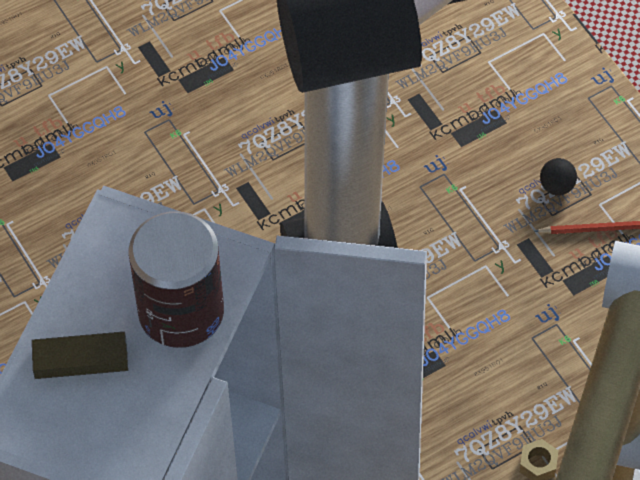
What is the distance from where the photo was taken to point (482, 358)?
2927 mm

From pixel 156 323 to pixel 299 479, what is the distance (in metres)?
0.518

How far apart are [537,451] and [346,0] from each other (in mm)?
717

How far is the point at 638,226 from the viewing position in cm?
300.2

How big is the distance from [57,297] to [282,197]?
78.7 centimetres

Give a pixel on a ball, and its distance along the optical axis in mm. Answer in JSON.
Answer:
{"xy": [558, 176], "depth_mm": 3000}

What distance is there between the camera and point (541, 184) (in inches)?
118.98

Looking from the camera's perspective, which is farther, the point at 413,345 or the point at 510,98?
the point at 510,98

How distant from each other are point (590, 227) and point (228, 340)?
0.842 m

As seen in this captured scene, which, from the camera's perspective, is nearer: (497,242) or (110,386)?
(110,386)

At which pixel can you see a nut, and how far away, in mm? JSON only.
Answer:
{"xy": [540, 450], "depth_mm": 2854}

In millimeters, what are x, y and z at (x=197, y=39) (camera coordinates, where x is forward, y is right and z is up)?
(3155, -146, 239)

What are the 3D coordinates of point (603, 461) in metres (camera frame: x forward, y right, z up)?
(2.348, 0.252, -0.197)

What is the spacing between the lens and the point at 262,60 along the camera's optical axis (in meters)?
3.138

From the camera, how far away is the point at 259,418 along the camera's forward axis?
8.365ft

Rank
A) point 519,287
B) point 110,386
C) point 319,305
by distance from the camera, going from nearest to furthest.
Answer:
point 110,386
point 319,305
point 519,287

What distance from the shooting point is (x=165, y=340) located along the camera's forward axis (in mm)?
2241

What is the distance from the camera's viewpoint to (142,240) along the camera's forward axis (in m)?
2.180

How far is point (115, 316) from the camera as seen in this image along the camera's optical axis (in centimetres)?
227.0
